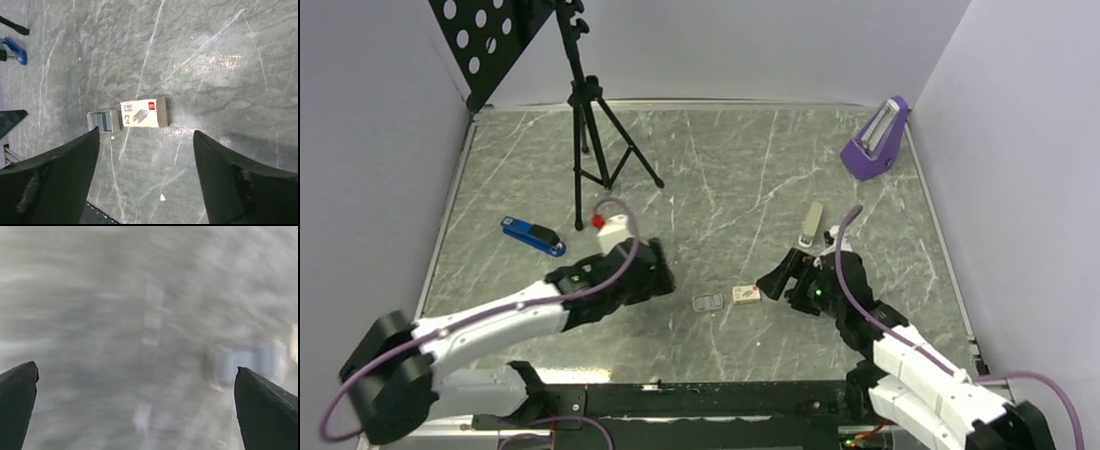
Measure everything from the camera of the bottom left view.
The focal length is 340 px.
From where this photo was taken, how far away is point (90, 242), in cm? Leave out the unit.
20.9
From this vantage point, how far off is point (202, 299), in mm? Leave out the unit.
244
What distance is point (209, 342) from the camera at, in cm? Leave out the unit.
25.3
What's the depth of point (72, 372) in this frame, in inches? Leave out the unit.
8.6
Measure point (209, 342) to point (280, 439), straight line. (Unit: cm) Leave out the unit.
15.5
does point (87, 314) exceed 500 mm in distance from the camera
No
